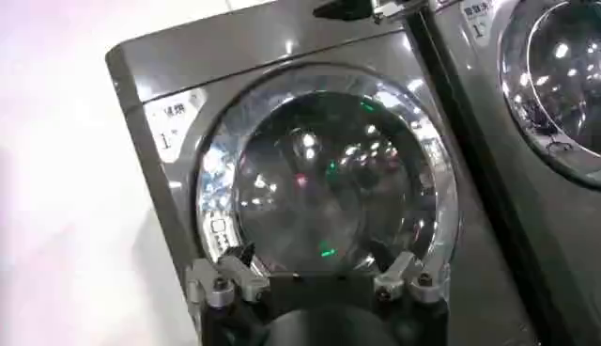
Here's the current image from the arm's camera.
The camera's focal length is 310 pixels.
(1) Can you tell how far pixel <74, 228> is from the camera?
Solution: Around 48.2 inches.
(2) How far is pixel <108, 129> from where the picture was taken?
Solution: Its depth is about 51.6 inches.
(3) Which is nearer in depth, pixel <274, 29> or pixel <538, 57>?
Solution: Pixel <274, 29>, I think.
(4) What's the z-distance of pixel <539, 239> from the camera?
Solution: Approximately 27.4 inches.
